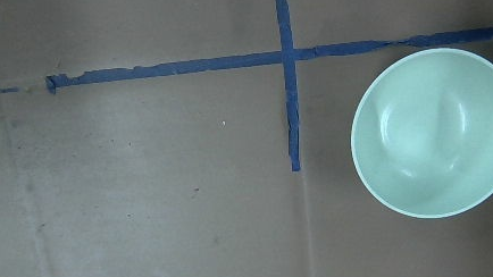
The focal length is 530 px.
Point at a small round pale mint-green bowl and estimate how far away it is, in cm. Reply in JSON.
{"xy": [436, 125], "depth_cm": 45.7}
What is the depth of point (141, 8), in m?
0.432
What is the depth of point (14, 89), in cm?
44.8
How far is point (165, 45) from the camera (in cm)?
44.1
